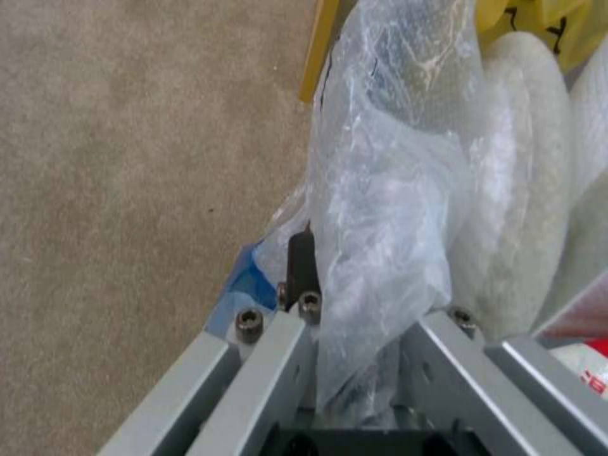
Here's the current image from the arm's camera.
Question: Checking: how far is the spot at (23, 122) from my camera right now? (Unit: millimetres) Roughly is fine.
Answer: 436 millimeters.

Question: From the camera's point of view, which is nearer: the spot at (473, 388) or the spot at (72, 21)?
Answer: The spot at (473, 388), it seems.

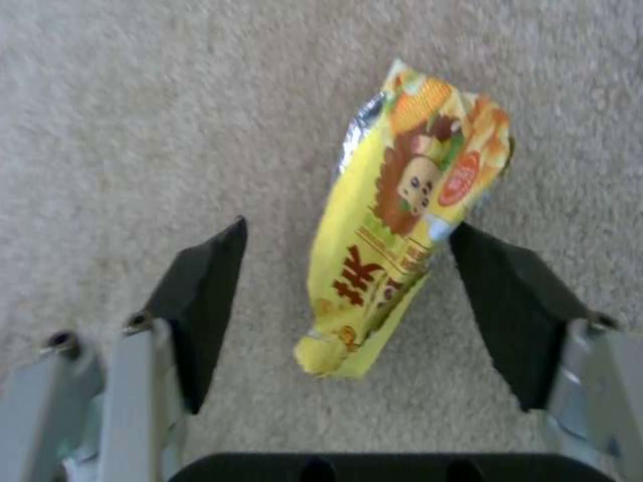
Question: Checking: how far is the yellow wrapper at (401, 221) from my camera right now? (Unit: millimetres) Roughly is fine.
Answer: 119 millimeters.

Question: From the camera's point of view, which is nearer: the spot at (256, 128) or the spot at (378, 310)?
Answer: The spot at (378, 310), it seems.

